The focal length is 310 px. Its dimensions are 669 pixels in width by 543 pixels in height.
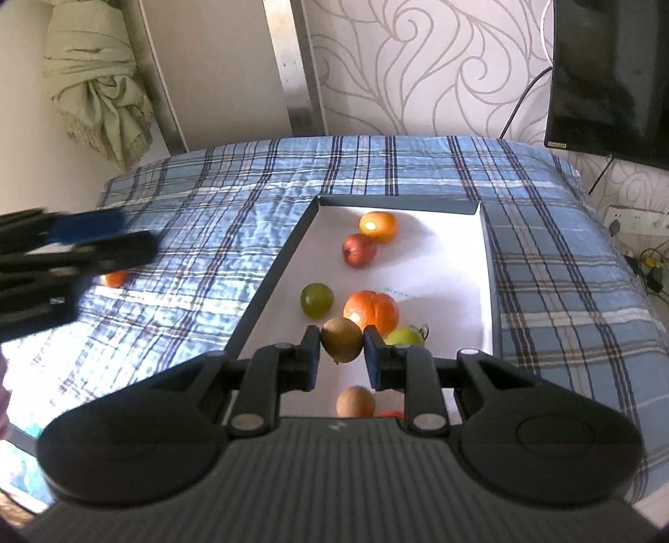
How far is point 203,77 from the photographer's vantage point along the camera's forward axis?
0.527 meters

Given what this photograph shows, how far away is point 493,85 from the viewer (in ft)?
1.605

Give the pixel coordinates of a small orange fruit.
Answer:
(114, 278)

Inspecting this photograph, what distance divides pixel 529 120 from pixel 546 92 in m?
0.078

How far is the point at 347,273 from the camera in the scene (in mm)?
287

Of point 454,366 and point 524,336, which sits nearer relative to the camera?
point 454,366

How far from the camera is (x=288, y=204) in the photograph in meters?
0.395

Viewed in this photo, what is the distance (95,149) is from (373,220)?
0.658 metres

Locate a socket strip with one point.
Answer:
(636, 226)

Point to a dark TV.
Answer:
[606,75]

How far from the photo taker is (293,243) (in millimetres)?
284

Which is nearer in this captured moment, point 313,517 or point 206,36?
point 313,517

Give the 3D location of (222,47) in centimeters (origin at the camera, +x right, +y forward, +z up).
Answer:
(-23.0, 47.9, 41.3)

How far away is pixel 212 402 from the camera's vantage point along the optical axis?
0.217ft

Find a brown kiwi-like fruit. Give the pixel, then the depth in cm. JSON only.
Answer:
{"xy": [342, 345], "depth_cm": 12.6}

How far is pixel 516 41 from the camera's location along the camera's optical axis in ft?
1.349

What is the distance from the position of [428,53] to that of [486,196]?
1.094ft

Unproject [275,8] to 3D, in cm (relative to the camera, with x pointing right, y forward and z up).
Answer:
(-11.2, 41.0, 43.7)

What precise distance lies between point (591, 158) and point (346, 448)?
0.795 m

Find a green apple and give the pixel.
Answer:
(404, 336)

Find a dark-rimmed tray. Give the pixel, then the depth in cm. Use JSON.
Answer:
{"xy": [272, 272], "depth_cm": 25.0}

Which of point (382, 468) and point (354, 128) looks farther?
point (354, 128)

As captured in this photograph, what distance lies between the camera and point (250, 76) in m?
0.520
